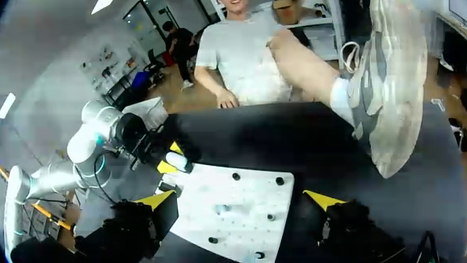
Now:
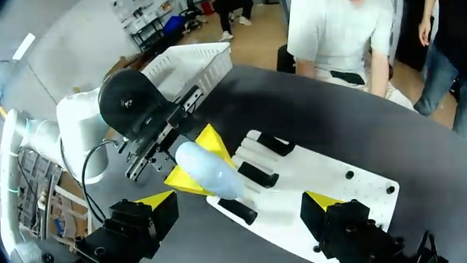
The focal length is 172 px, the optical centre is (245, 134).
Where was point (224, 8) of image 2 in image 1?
[181, 57]
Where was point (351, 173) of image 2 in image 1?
[236, 175]
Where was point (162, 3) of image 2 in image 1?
[127, 60]
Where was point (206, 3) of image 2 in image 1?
[167, 55]
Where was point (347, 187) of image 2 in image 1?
[236, 187]
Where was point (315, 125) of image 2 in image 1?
[215, 145]
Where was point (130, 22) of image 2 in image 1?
[100, 82]
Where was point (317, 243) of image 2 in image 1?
[215, 236]
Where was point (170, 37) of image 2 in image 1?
[137, 94]
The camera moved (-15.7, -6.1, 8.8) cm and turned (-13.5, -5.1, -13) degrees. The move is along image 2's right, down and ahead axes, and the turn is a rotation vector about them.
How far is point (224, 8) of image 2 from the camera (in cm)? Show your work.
Same point in image 1: (181, 57)
Lens distortion: too large to triangulate
Estimated depth ≈ 211.5 cm
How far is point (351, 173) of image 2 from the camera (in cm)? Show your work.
Same point in image 1: (236, 175)
Lens distortion: too large to triangulate
Estimated depth ≈ 21.9 cm
